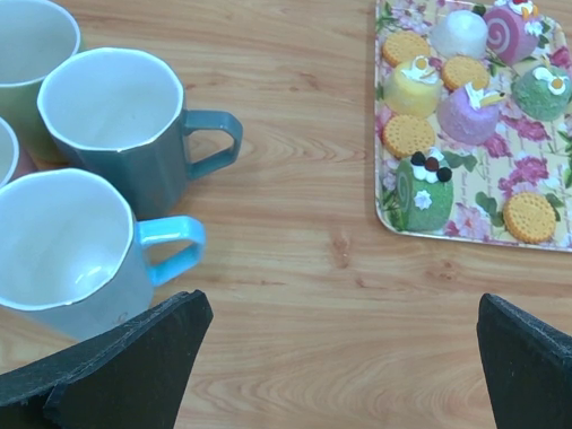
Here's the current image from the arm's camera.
Which lies at a smaller distance from the gripper's fingertips, the white cake at (460, 33) or the yellow cake at (414, 84)?
Answer:
the yellow cake
which way does the floral tray at (534, 157) need to move to get to the yellow cake at (414, 84)? left or right?
Answer:
left
Toward the white cake at (460, 33), does the purple cake at (467, 114) need to move up or down in the image?
Answer:
up
